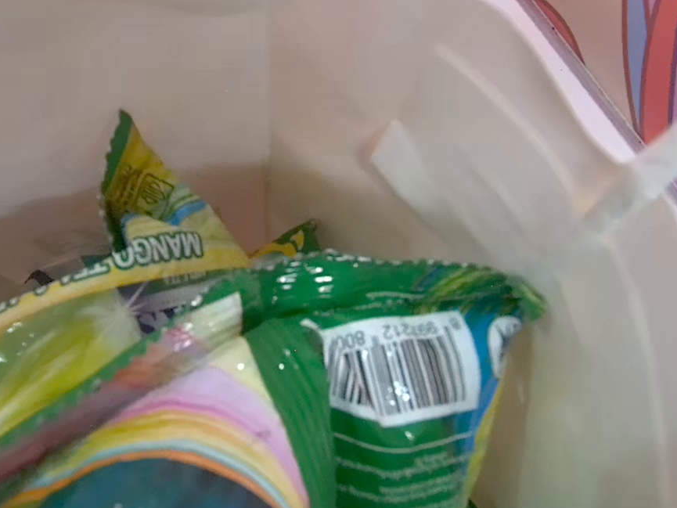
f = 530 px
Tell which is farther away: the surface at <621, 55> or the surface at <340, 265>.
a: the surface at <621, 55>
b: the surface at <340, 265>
a
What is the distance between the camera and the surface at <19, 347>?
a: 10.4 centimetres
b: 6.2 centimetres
a
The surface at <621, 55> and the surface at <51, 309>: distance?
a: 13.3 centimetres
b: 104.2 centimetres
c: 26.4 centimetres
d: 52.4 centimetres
d
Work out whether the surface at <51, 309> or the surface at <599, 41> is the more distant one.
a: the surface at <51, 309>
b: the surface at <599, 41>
b
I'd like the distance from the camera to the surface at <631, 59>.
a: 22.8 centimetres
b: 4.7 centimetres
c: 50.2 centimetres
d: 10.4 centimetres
c
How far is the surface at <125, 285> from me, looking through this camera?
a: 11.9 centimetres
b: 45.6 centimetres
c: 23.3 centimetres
a
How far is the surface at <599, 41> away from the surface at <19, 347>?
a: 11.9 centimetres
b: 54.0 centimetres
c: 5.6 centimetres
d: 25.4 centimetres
b
